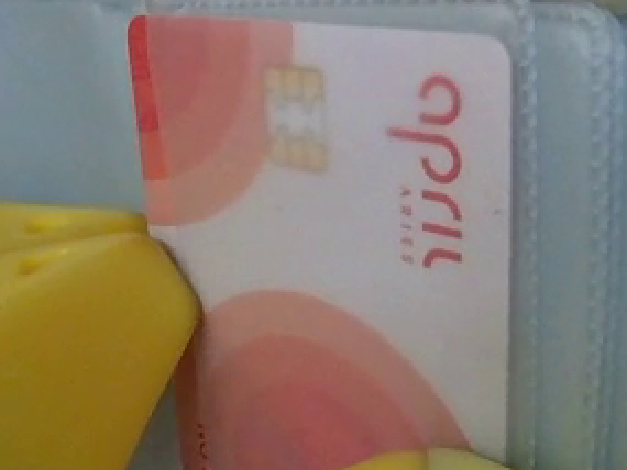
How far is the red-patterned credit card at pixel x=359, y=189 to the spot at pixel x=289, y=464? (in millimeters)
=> 39
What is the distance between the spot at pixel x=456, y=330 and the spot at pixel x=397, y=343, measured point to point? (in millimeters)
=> 8
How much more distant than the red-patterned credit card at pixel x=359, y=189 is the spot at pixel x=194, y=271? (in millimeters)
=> 24
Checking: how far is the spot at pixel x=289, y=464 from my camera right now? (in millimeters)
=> 108
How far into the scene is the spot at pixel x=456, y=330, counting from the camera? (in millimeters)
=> 83
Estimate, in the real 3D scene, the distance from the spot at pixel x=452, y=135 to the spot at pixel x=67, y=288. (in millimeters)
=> 49
